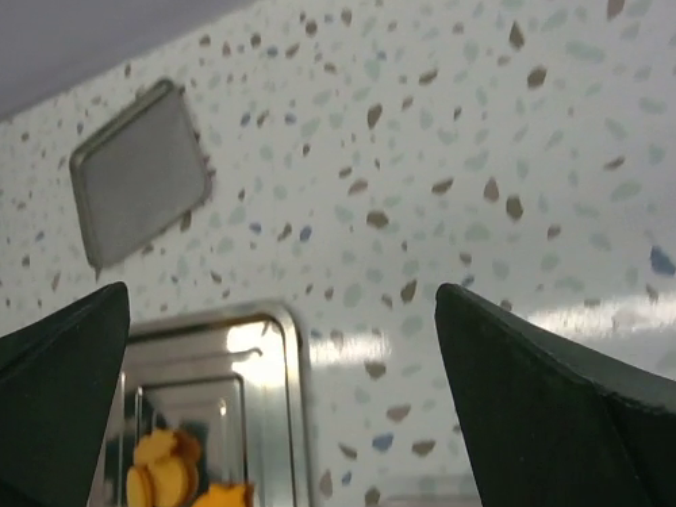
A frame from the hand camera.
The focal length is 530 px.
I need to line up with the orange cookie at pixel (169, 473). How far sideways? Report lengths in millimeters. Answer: left: 106 mm
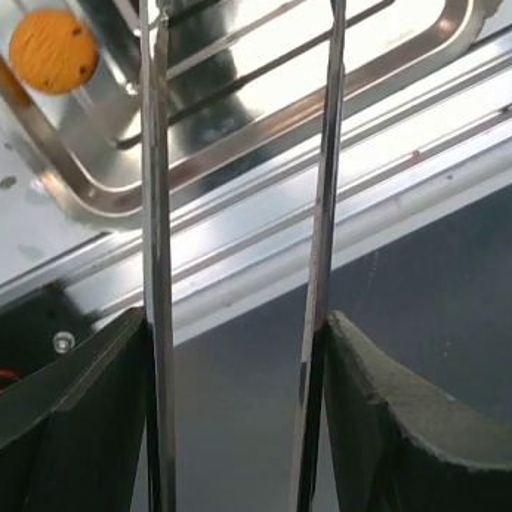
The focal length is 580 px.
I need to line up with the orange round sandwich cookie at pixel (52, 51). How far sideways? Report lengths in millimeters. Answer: left: 97 mm
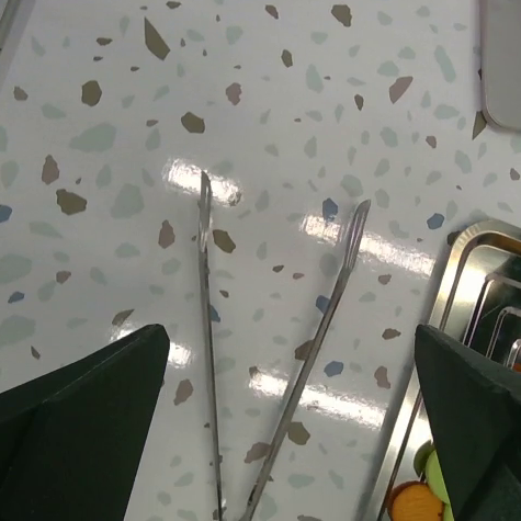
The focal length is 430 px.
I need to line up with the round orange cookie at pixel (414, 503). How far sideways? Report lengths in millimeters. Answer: right: 89 mm
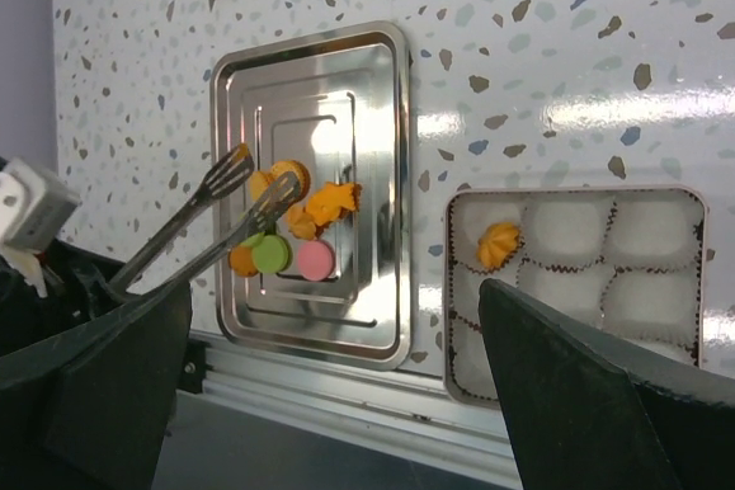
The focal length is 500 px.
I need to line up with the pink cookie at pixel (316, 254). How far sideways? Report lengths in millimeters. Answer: left: 23 mm
